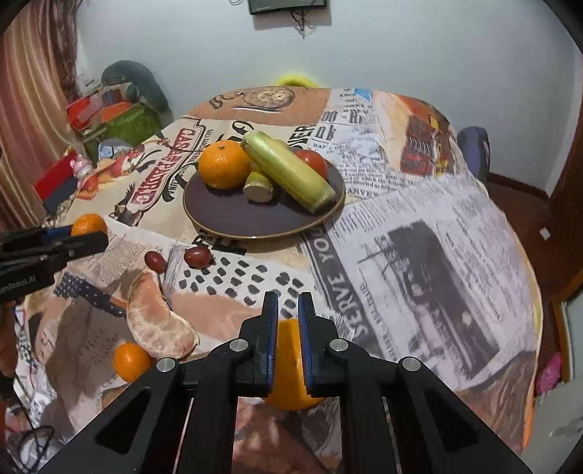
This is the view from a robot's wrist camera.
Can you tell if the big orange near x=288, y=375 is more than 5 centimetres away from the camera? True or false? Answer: True.
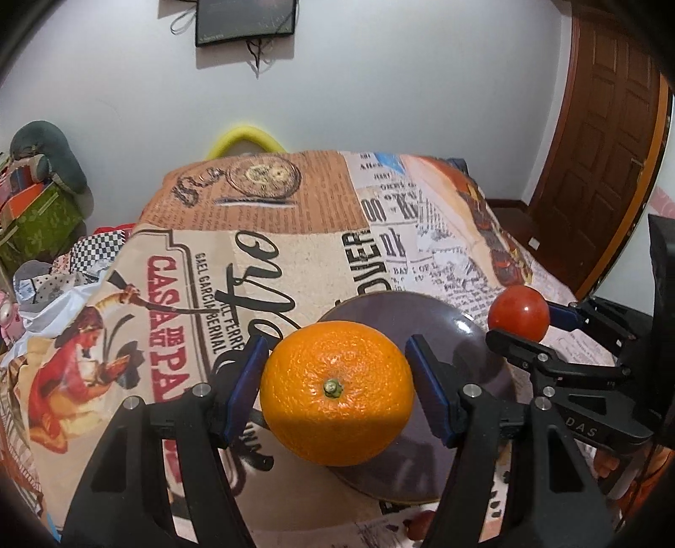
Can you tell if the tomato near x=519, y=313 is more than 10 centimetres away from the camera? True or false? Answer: True.
